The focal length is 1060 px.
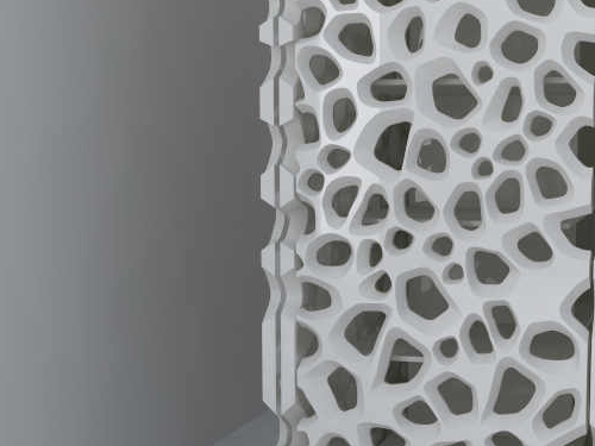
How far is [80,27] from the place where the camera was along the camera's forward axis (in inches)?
177

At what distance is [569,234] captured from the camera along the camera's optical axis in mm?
4228

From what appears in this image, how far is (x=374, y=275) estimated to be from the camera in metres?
3.57

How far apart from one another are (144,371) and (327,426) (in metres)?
1.62

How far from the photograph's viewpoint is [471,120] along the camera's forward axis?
3.40 metres

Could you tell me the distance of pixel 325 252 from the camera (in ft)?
13.2

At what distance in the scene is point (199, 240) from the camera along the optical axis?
557 cm

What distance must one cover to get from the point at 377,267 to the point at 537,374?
0.64 metres

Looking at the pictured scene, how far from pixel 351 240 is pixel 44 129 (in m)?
1.42

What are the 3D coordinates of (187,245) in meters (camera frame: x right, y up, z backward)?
(-0.55, -0.12, -5.44)

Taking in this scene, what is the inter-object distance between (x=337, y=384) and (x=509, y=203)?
3.38 ft

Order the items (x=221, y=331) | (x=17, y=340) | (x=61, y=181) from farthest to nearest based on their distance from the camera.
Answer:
(x=221, y=331) > (x=61, y=181) > (x=17, y=340)

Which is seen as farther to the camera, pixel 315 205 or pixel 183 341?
pixel 183 341

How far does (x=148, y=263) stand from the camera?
5058 millimetres

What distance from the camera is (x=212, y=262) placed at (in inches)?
225

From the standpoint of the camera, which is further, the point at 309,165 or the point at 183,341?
the point at 183,341

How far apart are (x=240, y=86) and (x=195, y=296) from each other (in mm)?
1273

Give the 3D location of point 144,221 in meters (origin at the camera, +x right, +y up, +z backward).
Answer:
(-0.71, 0.00, -5.02)

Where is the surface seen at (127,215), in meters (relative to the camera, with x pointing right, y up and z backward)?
(-0.76, 0.03, -4.87)

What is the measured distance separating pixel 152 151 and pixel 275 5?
5.17ft

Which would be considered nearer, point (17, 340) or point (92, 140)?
point (17, 340)

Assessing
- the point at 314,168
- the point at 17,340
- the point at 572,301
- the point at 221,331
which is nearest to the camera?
the point at 572,301

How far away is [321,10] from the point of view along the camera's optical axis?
360 cm
